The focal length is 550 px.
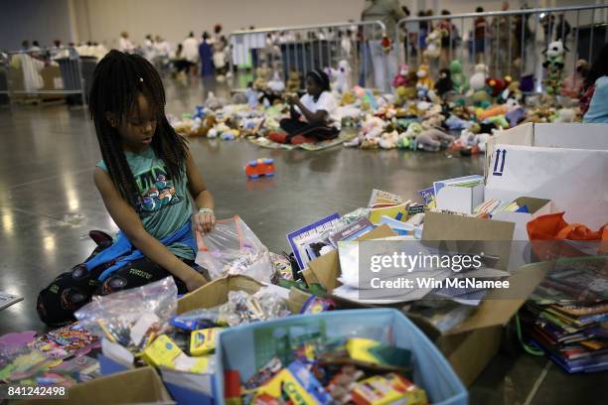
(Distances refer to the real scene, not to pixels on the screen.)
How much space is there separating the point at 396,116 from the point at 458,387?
19.3ft

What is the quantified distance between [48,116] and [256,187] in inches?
290

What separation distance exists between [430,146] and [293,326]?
4416mm

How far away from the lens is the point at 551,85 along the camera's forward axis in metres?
7.02

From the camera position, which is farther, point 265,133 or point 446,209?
point 265,133

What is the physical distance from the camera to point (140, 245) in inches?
85.3

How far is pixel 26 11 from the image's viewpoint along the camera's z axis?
25.6 metres

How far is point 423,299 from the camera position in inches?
68.7

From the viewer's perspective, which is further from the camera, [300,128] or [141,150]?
[300,128]

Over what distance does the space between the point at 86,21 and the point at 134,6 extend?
107 inches

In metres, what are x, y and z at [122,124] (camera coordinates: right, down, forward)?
(-0.68, -0.29, 2.08)

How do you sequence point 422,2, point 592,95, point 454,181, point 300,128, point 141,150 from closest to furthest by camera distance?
point 141,150
point 454,181
point 592,95
point 300,128
point 422,2

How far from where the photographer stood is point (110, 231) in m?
3.53

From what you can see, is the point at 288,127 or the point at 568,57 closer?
the point at 288,127

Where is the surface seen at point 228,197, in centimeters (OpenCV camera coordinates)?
(-58, -4, 424)

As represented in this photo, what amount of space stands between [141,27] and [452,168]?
72.4 ft

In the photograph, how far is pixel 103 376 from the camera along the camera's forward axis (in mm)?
1482

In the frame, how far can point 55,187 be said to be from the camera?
4.80 m

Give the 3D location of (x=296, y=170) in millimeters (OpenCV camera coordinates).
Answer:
(-68, -295, 5039)

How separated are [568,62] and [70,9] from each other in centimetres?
2222

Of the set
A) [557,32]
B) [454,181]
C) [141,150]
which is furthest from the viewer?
[557,32]

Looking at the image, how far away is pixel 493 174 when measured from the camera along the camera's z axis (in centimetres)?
263

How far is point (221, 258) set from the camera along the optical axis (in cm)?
238
